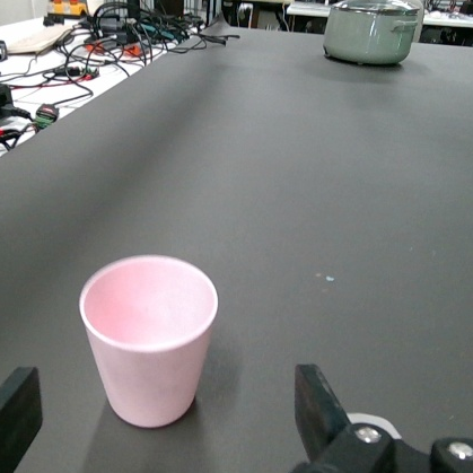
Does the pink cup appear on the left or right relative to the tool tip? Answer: left
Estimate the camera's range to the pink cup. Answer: around 11.1 inches
